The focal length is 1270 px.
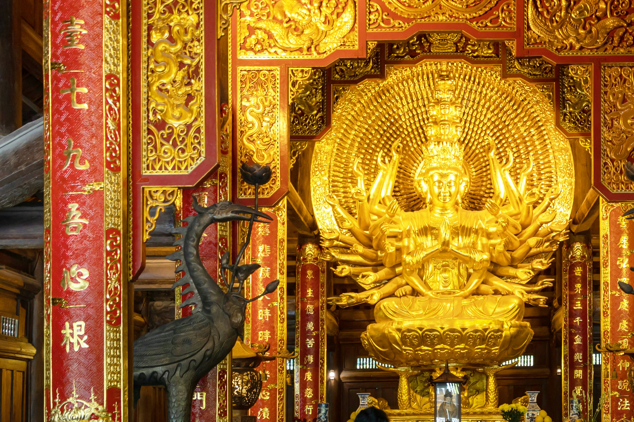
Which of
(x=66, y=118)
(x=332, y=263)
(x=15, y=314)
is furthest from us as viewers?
(x=332, y=263)

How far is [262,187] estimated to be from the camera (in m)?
9.97

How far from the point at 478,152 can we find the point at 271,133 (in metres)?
3.04

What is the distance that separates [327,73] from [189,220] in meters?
4.97

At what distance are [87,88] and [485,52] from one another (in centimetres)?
610

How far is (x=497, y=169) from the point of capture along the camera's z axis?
12237 mm

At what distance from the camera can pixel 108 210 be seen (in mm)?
6371

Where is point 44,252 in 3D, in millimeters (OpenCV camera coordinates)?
(-1503, 226, 7221)

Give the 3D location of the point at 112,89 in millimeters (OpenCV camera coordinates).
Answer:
(-1020, -612, 6465)

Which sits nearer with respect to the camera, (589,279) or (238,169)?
(238,169)

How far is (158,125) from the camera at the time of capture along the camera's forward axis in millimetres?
6626

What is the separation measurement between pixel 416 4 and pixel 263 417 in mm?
3730

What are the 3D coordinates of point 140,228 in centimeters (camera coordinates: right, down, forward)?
(-89, 9, 660)

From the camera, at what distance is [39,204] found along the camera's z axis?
28.2ft

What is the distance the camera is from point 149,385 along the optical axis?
688cm

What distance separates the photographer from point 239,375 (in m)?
9.83

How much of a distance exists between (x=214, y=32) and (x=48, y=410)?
206cm

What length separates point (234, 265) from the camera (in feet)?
24.6

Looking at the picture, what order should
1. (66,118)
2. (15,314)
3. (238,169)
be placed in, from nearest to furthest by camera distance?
1. (66,118)
2. (238,169)
3. (15,314)

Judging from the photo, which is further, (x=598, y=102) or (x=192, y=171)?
(x=598, y=102)

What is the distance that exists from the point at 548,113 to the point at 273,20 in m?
3.13

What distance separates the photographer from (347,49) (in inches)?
390

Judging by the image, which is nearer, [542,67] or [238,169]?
[238,169]
